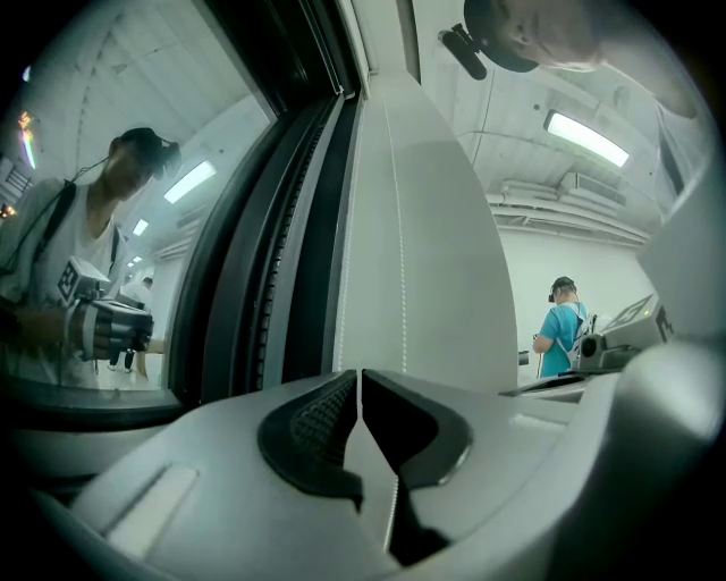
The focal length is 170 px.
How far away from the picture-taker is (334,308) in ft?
0.675

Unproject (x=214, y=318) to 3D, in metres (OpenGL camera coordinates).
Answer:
(-0.158, -0.033, -0.152)

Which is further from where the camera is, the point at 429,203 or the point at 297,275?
the point at 429,203

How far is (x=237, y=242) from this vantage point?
0.177m

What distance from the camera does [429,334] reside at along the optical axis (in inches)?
7.35

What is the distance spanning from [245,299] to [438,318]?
21.2cm

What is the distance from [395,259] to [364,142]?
0.315m

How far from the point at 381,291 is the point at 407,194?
0.168 metres

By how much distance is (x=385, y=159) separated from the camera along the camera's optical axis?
29.0 centimetres

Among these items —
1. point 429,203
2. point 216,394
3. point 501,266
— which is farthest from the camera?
point 429,203

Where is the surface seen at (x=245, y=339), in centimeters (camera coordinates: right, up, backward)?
(-11.1, -5.0, -14.4)

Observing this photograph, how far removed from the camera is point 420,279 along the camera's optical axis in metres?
0.209

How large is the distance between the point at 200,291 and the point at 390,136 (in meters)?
0.470

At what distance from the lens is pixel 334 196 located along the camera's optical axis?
23.1cm

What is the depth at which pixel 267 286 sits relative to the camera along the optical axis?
0.159 metres

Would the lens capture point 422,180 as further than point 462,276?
Yes

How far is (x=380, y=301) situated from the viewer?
212mm
